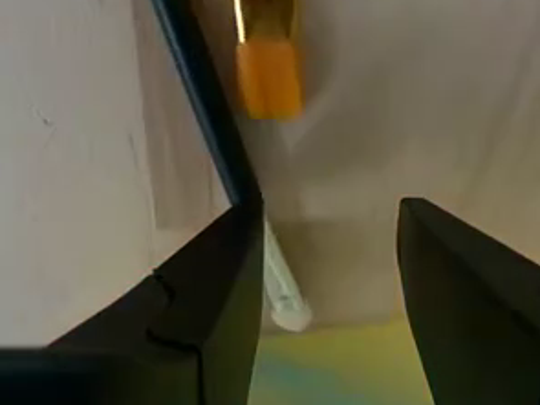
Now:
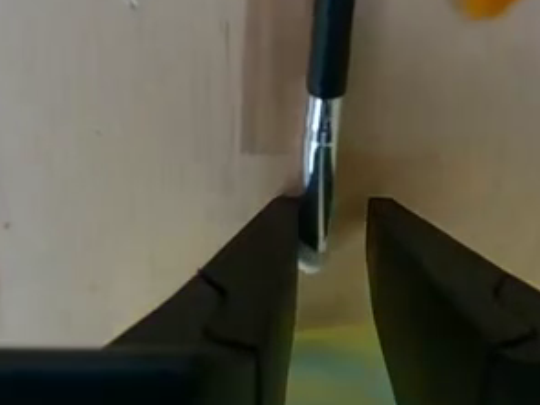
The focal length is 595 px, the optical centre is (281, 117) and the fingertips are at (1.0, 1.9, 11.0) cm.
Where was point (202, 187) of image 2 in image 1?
[130, 252]
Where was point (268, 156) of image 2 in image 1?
[183, 228]
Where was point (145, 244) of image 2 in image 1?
[85, 293]
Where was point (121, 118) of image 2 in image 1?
[50, 208]
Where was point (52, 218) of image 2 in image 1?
[3, 289]
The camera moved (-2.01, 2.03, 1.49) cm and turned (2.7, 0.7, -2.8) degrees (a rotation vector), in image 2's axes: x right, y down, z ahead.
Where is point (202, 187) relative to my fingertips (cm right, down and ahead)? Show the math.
Match in image 1: (130, 252)
Lens distortion: small
With the camera's turn undone = (130, 252) rotated by (-2.7, -0.7, 2.8) degrees = (113, 274)
Shift in x = 113 - 202 = -89 px
Pixels from centre = 113 - 281 = -168 px
Depth = (focal length · move right - pixels from centre · move ahead) / shift = (595 · (-2.01) - (-168) · 1.49) / (-89) = (-1195.95 - (-250.32)) / (-89) = -945.63 / (-89) = 10.6 cm
Right of the camera = (x - centre x) · depth / focal length = (202 - 281) · 10.6 / 595 = -1.4 cm
Down from the camera = (y - centre y) · depth / focal length = (187 - 117) · 10.6 / 595 = 1.2 cm
Offset = (right, down, depth) - fingertips = (-1.4, 1.2, 10.6) - (1.0, 1.9, 11.0) = (-2.4, -0.7, -0.4) cm
Between the fingers? maybe
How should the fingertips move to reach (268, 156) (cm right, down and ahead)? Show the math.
Match in image 1: (183, 228)
Lens distortion: small
With the camera's turn undone = (183, 228) rotated by (-2.7, -0.7, 2.8) degrees = (168, 252)
Shift in x = 168 - 268 = -100 px
Pixels from centre = 168 - 281 = -113 px
Depth = (focal length · move right - pixels from centre · move ahead) / shift = (595 · (-2.01) - (-113) · 1.49) / (-100) = (-1195.95 - (-168.37)) / (-100) = -1027.58 / (-100) = 10.3 cm
Right of the camera = (x - centre x) · depth / focal length = (268 - 281) · 10.3 / 595 = -0.2 cm
Down from the camera = (y - centre y) · depth / focal length = (156 - 117) · 10.3 / 595 = 0.7 cm
Offset = (right, down, depth) - fingertips = (-0.2, 0.7, 10.3) - (1.0, 1.9, 11.0) = (-1.2, -1.2, -0.7) cm
Between the fingers? maybe
